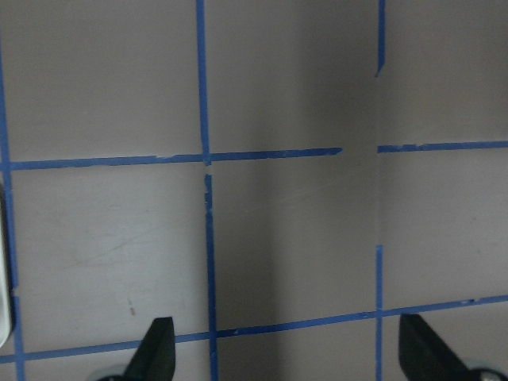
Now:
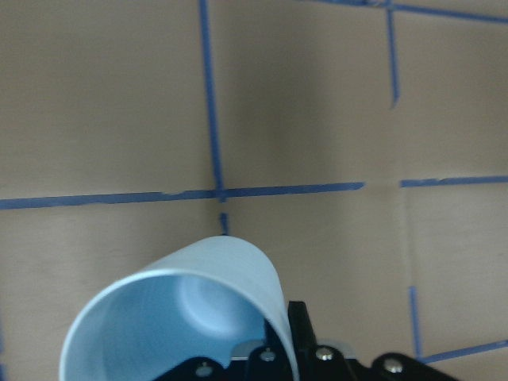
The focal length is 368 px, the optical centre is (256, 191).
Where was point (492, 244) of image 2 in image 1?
[468, 208]
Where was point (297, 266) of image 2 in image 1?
[276, 223]
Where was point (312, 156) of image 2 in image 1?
[291, 124]
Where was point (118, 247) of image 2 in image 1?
[118, 202]
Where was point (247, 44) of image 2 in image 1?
[230, 20]
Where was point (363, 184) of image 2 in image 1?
[341, 149]
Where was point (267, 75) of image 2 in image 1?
[248, 49]
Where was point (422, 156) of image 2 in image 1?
[399, 124]
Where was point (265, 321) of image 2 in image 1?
on the gripper
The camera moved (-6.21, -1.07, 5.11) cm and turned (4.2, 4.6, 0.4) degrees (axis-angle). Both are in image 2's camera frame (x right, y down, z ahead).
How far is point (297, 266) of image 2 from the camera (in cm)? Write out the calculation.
In image 1: (276, 223)
Lens distortion: small
Corrected for the turn = (276, 223) rotated by (-4.2, -4.6, -0.4) degrees = (247, 250)
Disparity in x = 247 - 297 = -50 px
Pixels from centre = 247 - 256 = -9 px
Depth = (focal length × move right - pixels from centre × move ahead) / disparity = (368 × (-6.21) - (-9) × 5.11) / (-50) = (-2285.28 - (-45.99)) / (-50) = -2239.29 / (-50) = 44.8 cm
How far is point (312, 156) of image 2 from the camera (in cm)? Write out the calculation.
In image 1: (291, 124)
Lens distortion: small
Corrected for the turn = (291, 124) rotated by (-4.2, -4.6, -0.4) degrees = (261, 152)
Disparity in x = 261 - 312 = -51 px
Pixels from centre = 261 - 256 = 5 px
Depth = (focal length × move right - pixels from centre × move ahead) / disparity = (368 × (-6.21) - 5 × 5.11) / (-51) = (-2285.28 - 25.55) / (-51) = -2310.83 / (-51) = 45.3 cm
